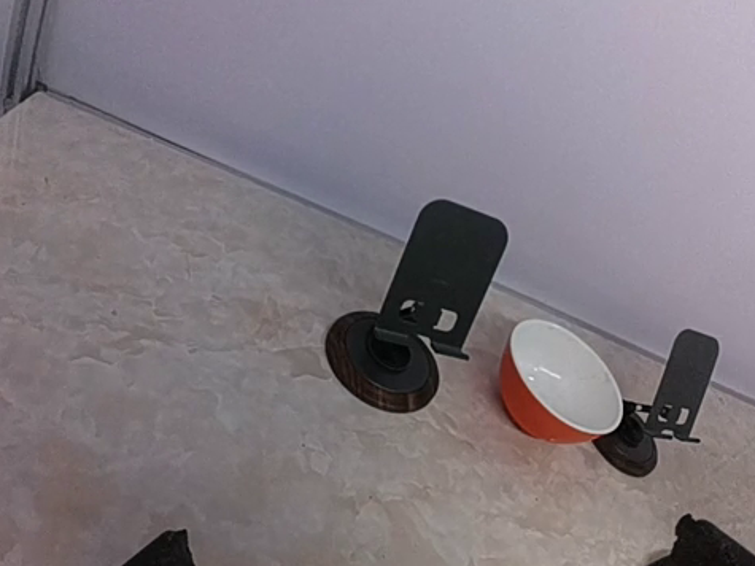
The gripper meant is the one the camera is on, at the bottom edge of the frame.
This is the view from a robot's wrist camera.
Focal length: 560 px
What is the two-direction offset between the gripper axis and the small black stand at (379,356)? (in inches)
Left by 1.3 in and down by 5.3 in.
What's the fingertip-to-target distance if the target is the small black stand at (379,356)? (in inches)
12.2 in.
